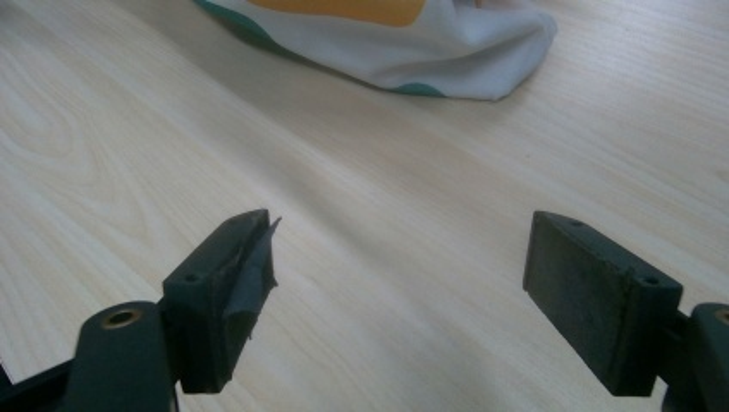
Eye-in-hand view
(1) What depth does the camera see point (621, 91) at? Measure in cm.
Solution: 20.7 cm.
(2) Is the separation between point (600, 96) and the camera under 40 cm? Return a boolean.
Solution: True
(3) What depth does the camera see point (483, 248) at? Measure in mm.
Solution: 156 mm.
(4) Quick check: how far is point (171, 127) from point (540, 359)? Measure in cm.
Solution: 20.5 cm.
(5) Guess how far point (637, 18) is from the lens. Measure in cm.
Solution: 24.6 cm.
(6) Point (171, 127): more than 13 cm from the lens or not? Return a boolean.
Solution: True
